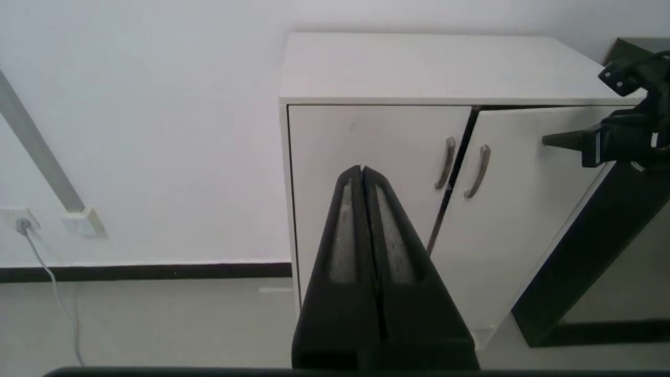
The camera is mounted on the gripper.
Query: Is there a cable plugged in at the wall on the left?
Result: Yes, there is.
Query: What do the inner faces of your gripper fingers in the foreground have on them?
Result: Grey, rough-looking strips
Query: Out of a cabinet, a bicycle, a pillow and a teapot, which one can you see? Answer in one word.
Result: Cabinet
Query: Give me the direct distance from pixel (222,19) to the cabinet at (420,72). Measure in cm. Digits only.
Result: 40.6
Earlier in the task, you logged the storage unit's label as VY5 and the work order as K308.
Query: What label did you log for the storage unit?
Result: I logged the storage unit's label as VY5.
